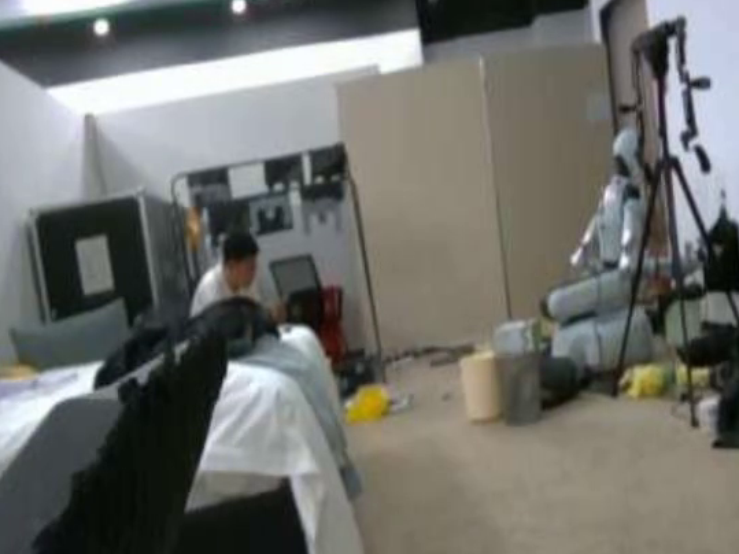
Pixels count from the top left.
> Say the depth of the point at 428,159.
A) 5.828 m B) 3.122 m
A
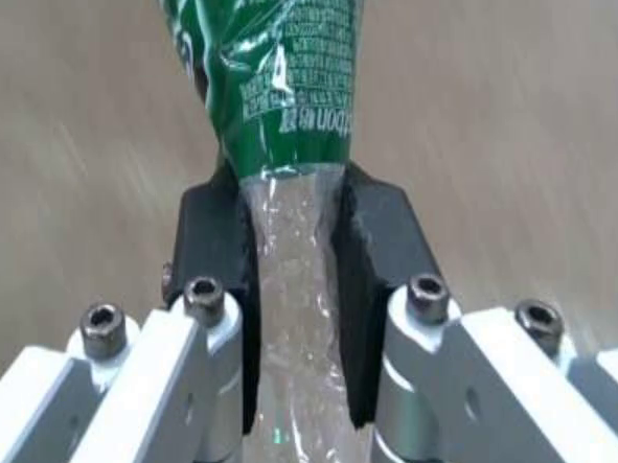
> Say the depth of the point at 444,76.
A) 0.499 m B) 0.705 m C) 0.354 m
B
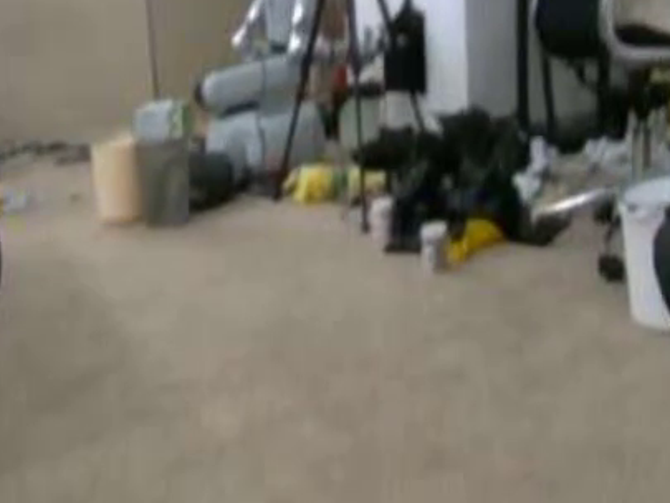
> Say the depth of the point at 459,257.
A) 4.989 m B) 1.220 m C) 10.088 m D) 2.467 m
D
